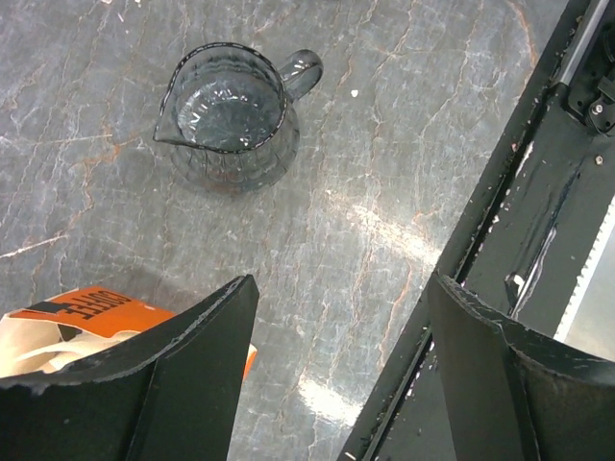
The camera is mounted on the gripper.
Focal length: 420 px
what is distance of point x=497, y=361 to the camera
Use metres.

0.079 m

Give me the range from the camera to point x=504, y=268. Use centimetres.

39.8 cm

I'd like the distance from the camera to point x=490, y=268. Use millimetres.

397 mm

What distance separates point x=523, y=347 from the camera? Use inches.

3.1 in

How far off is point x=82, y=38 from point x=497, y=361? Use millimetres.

409 mm

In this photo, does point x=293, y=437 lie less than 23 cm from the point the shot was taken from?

nope

